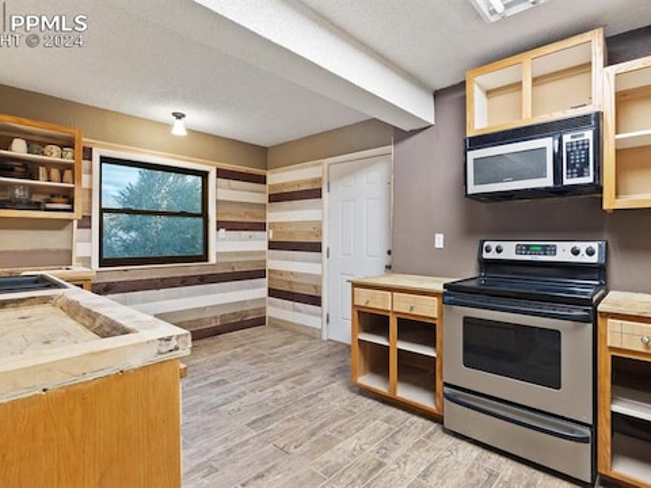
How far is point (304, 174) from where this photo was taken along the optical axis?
14.3ft

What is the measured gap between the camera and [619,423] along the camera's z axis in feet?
6.40

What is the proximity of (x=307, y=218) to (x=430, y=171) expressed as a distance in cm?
184

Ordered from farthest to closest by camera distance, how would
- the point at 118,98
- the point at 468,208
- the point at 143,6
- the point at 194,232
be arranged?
the point at 194,232
the point at 118,98
the point at 468,208
the point at 143,6

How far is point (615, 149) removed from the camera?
181 cm

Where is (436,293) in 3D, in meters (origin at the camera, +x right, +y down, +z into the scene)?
(0.70, 0.31, 2.22)

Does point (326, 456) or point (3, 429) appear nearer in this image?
point (3, 429)

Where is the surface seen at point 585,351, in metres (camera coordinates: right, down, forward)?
(1.24, 0.51, 1.62)

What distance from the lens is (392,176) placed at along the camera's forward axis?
315cm

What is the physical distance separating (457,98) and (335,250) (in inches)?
78.1

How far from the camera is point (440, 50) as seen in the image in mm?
2221

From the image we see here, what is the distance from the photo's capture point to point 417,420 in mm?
2339

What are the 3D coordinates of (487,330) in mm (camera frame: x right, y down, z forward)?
(917, 484, 1960)

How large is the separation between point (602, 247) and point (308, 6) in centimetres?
209

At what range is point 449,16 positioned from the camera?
1.90m

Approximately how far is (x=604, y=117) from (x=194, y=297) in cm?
400

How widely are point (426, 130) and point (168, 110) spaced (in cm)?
242

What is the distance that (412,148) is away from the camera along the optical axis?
9.69 feet

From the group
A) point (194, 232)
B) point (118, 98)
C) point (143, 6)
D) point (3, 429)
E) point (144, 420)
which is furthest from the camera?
point (194, 232)

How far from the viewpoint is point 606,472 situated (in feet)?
5.28

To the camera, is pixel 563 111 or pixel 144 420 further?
pixel 563 111

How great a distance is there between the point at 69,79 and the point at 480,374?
3.60 meters
